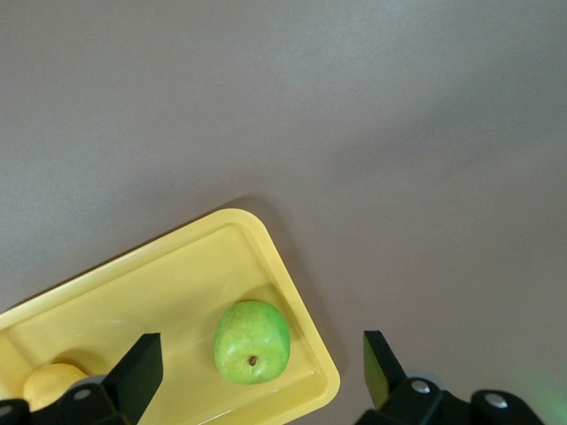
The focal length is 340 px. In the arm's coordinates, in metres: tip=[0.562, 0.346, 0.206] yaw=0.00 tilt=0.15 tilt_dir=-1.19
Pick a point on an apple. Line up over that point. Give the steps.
Apple: at (252, 345)
Where the gripper would land: (261, 228)
Error right in the picture ≈ -0.012 m
Error up in the picture ≈ -0.103 m
Picture right, in the arm's axes = (cos(yaw), sin(yaw)) = (cos(0.00), sin(0.00)) = (1.000, 0.000)
Picture up, in the arm's axes = (-sin(yaw), cos(yaw)) = (0.000, 1.000)
Move = error right × picture right + error up × picture up = -0.012 × (1.000, 0.000) + (-0.103) × (0.000, 1.000) = (-0.012, -0.103) m
Goal = tip + move = (0.562, 0.346) + (-0.012, -0.103) = (0.550, 0.243) m
Distance to move = √((-0.012)² + (-0.103)²) = 0.104 m
Lined up already (within 0.02 m)? 0.104 ≥ 0.02, so no
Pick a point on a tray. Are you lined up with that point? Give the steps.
Tray: at (172, 287)
Where the gripper would land: (261, 228)
Error right in the picture ≈ -0.099 m
Error up in the picture ≈ -0.071 m
Picture right, in the arm's axes = (cos(yaw), sin(yaw)) = (cos(0.00), sin(0.00)) = (1.000, 0.000)
Picture up, in the arm's axes = (-sin(yaw), cos(yaw)) = (0.000, 1.000)
Move = error right × picture right + error up × picture up = -0.099 × (1.000, 0.000) + (-0.071) × (0.000, 1.000) = (-0.099, -0.071) m
Goal = tip + move = (0.562, 0.346) + (-0.099, -0.071) = (0.463, 0.275) m
Distance to move = √((-0.099)² + (-0.071)²) = 0.122 m
Lined up (within 0.02 m)? 0.122 ≥ 0.02, so no
